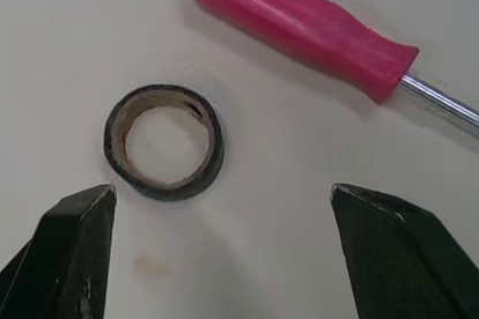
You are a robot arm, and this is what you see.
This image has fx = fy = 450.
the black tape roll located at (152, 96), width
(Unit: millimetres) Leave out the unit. 43
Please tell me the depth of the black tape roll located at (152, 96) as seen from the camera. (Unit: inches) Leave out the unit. 6.7
